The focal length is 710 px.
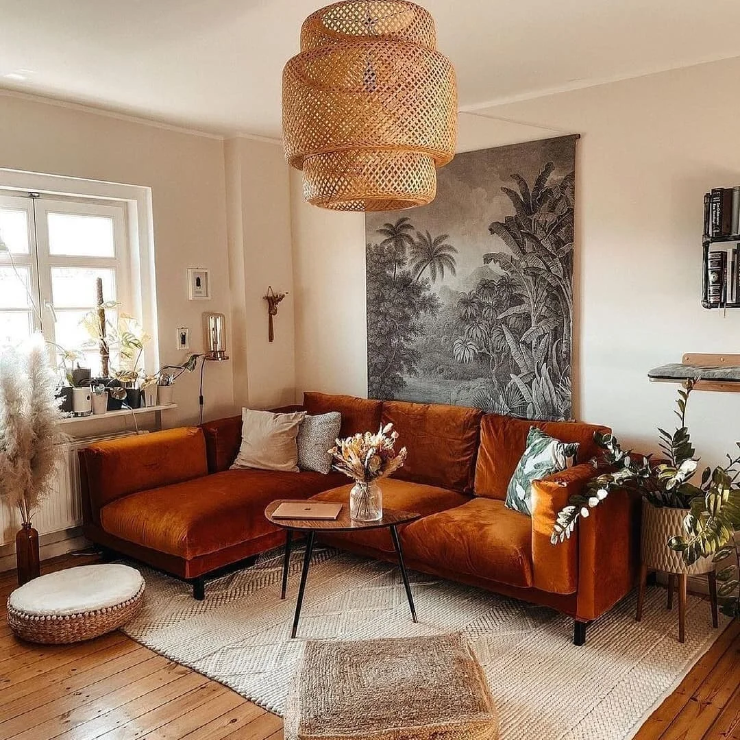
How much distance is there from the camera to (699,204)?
11.1 ft

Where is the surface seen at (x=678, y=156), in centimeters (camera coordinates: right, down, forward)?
(150, -104, 343)

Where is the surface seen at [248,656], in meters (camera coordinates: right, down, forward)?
(-0.50, 1.18, 2.92)

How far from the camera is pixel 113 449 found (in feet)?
12.8

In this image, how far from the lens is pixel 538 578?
2.98 m

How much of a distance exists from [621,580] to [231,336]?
9.80ft

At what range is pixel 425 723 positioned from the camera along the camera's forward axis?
2.04 meters

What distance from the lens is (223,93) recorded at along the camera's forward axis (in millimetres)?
3783

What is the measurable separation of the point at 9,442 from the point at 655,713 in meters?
3.10

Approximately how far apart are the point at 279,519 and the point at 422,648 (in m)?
0.98

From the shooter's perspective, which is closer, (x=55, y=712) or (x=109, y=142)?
(x=55, y=712)

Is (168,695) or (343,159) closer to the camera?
(343,159)

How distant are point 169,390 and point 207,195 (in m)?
1.33

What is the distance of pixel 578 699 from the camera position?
2.59m

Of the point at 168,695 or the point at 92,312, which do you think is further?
the point at 92,312

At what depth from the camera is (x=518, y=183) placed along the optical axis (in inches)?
156

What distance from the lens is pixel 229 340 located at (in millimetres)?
4910

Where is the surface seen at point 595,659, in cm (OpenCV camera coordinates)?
(92, 118, 287)

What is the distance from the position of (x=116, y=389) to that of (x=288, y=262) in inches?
62.1

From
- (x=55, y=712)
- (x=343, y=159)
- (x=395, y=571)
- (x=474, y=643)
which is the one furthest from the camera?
(x=395, y=571)

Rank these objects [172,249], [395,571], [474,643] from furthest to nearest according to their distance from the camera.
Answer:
[172,249]
[395,571]
[474,643]

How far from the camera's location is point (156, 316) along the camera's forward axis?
14.6 ft

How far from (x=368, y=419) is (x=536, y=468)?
132 cm
